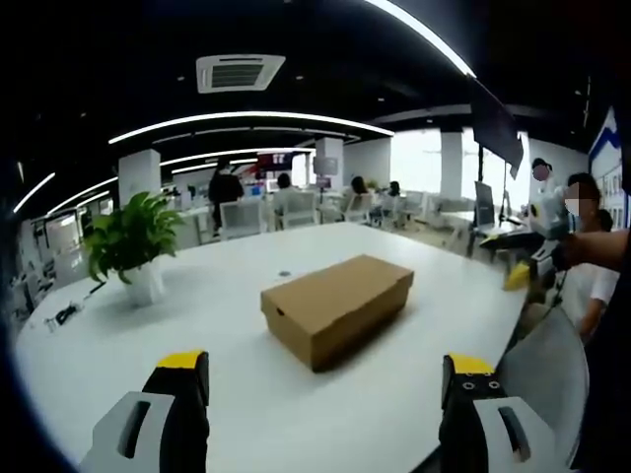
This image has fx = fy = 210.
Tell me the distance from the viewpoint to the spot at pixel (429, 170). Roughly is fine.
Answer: Approximately 4.34 m.
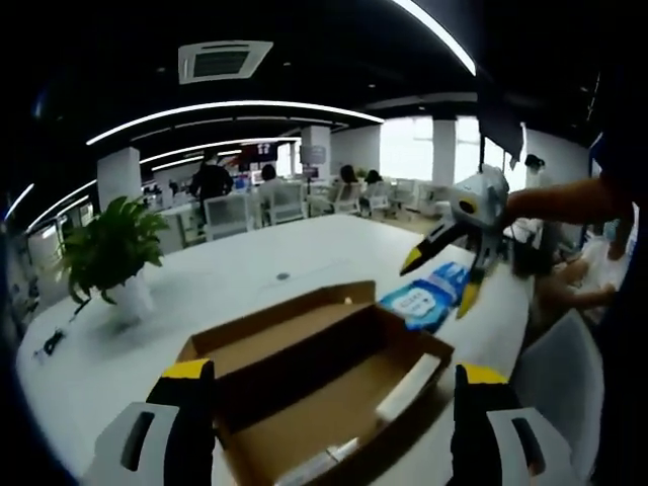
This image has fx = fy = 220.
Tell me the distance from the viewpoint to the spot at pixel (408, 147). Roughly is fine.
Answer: Approximately 4.38 m.
